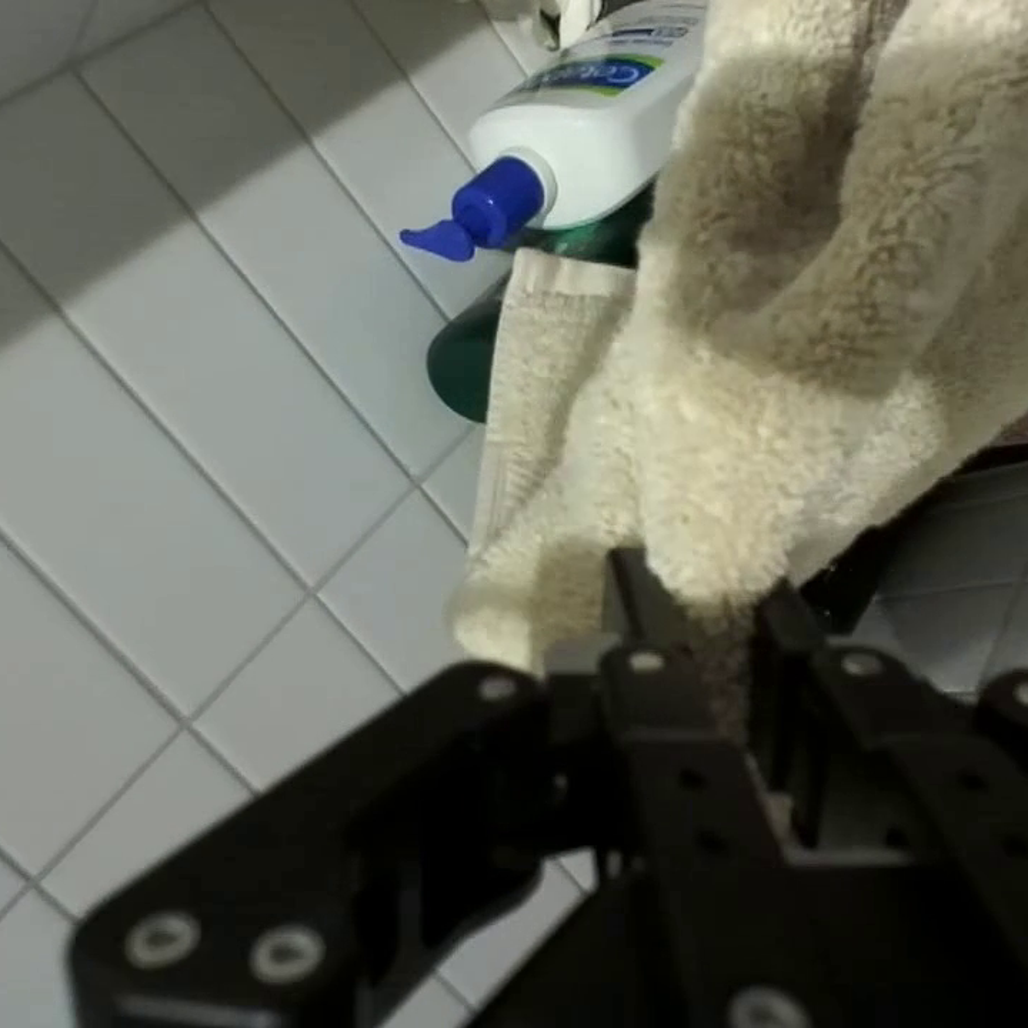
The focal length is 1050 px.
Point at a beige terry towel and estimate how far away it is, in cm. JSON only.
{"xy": [957, 162], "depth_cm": 12.6}
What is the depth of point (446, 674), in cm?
12.3
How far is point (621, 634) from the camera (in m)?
0.148
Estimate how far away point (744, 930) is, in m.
0.076
